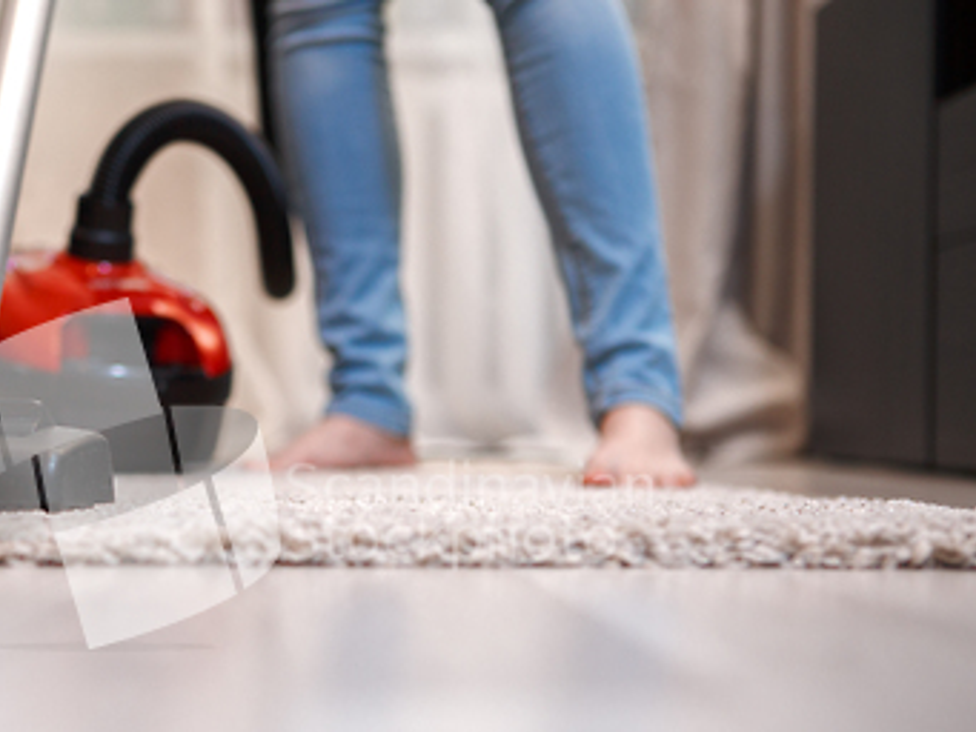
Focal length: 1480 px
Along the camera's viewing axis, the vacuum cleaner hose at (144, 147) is 118 cm out.
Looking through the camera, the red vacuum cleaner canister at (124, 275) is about 120 cm away.
